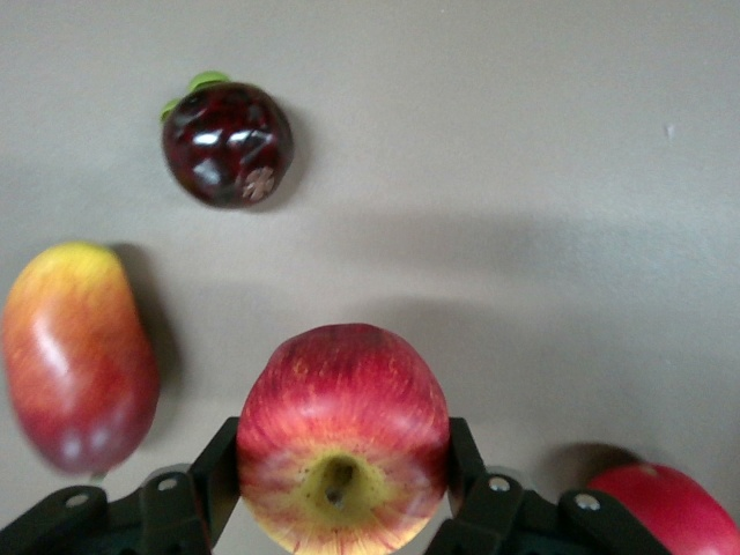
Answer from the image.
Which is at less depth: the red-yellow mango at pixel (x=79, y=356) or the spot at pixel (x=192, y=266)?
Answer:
The red-yellow mango at pixel (x=79, y=356).
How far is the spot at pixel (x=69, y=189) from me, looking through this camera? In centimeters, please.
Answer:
Roughly 24.8 centimetres.
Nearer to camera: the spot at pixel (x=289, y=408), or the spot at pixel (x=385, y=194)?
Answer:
The spot at pixel (x=289, y=408).
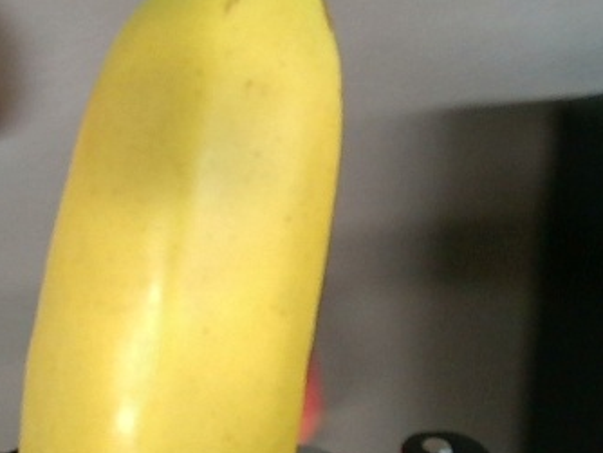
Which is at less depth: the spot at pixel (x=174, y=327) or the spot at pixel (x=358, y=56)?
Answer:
The spot at pixel (x=174, y=327).
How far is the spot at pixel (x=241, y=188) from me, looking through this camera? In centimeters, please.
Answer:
Roughly 9.9 centimetres.
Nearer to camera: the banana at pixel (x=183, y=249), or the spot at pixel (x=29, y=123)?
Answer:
The banana at pixel (x=183, y=249).
